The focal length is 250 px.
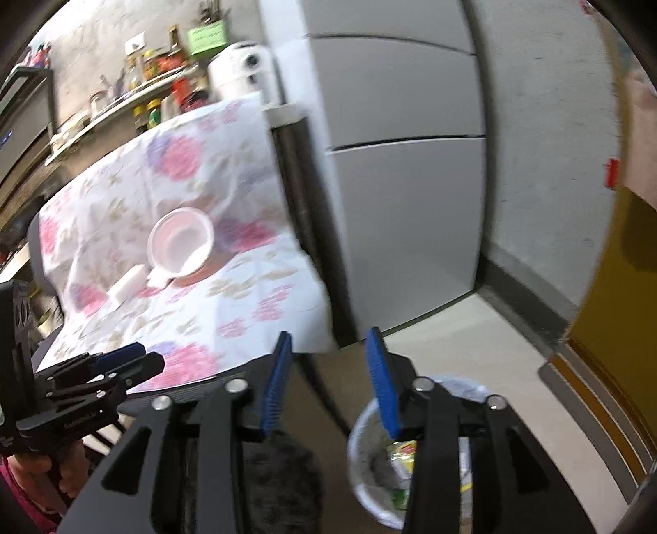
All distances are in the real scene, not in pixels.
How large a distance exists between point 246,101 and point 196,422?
594mm

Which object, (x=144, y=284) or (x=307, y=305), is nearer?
(x=307, y=305)

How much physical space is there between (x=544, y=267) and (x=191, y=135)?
41.12 inches

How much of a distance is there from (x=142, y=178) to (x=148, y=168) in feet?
0.09

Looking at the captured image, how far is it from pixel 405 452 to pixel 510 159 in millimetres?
868

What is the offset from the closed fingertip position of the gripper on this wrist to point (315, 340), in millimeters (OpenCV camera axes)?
(-16, 38, 161)

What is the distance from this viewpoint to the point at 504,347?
66.7 cm

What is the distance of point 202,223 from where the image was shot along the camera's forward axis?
19.10 inches

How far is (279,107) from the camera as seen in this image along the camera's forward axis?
512mm

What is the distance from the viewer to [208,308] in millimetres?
355

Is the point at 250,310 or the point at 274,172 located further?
the point at 274,172

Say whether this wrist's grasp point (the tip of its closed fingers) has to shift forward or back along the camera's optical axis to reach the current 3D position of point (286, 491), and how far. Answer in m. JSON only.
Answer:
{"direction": "forward", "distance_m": 0.037}

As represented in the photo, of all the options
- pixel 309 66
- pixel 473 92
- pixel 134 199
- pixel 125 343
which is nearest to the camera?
pixel 125 343

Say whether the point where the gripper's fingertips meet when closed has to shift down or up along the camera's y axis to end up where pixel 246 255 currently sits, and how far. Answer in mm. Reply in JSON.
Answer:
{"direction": "up", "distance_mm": 80}

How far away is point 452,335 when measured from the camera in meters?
0.77

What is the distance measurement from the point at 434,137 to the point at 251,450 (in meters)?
0.70

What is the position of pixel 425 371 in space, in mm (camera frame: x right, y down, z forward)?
(294, 285, 685)

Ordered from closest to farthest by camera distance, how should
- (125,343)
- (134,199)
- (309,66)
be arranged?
1. (125,343)
2. (309,66)
3. (134,199)

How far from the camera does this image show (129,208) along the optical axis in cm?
43.3

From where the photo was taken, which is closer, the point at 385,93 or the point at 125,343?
the point at 125,343

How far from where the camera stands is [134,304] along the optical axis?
0.41 meters

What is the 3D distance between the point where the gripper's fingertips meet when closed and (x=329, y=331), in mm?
189

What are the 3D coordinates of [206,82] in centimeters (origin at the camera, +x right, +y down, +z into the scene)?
(-39.6, -63.7, 57.3)

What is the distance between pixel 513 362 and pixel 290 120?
95.4 cm

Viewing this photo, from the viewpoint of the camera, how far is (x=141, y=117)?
62.1cm

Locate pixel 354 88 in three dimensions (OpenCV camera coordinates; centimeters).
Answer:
(5.6, -39.1, 41.9)

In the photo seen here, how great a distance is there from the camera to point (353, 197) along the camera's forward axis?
1.804 ft
